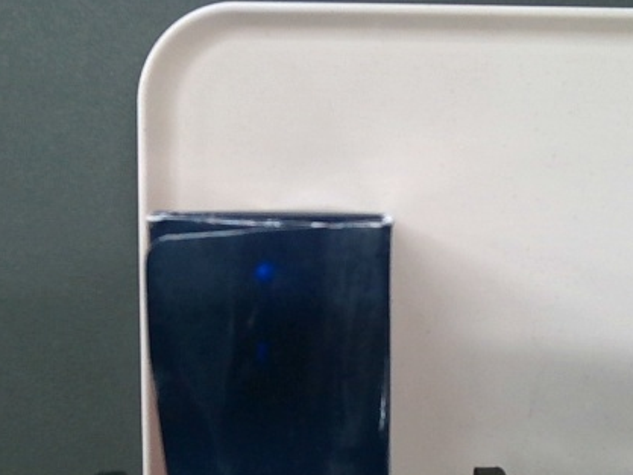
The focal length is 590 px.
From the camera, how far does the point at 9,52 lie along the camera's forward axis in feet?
0.742

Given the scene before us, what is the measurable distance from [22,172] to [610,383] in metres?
0.234

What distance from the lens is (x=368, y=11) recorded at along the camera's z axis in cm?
21.4

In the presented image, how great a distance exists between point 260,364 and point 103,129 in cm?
11.7

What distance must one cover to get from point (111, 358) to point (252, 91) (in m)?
0.114

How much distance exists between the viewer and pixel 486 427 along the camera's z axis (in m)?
0.215

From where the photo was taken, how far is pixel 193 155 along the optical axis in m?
0.219

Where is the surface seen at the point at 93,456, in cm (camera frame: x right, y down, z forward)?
(-8.8, 8.6, 22.9)

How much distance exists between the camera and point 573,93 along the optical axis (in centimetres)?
20.9

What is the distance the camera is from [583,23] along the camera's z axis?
0.681ft

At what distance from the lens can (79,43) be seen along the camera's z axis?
0.224 m

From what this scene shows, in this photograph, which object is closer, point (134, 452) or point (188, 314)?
point (188, 314)

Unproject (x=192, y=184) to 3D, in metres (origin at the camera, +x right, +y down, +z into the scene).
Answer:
(-0.045, -0.019, 0.220)

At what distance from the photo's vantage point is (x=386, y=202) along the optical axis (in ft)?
0.705

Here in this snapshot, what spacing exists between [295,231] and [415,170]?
0.073 metres

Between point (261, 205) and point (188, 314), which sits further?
point (261, 205)

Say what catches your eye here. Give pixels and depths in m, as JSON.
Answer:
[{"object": "cookie box", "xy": [272, 418], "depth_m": 0.162}, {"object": "tray", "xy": [577, 242], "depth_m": 0.210}]

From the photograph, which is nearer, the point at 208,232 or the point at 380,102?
the point at 208,232
